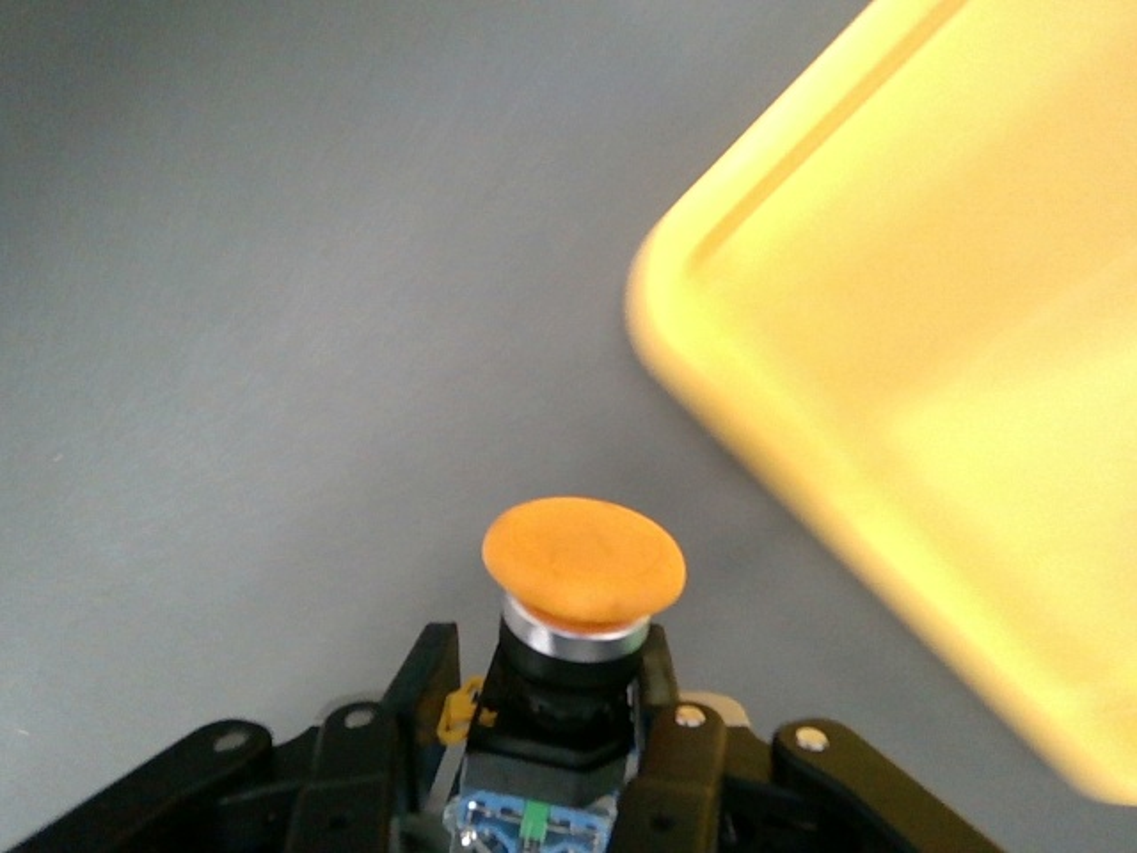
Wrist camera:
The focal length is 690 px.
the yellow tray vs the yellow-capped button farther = yellow tray
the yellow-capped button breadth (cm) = 3.9
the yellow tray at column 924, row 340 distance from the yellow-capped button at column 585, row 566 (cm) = 18.6
